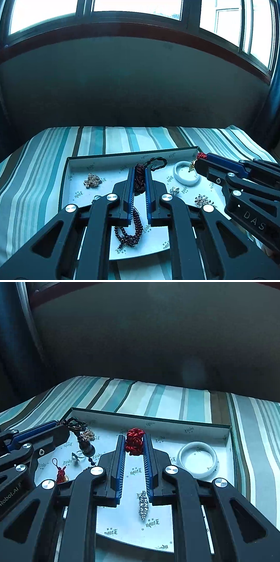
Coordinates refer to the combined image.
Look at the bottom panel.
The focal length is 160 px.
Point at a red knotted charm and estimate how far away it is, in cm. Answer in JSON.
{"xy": [135, 441], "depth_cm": 11.8}
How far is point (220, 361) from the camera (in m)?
0.549
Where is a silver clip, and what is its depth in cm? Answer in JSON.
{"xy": [143, 505], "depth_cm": 19.0}
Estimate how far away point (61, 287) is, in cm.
53.7
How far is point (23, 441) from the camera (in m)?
0.108
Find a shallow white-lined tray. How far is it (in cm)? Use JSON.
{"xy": [206, 426], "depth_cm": 25.9}
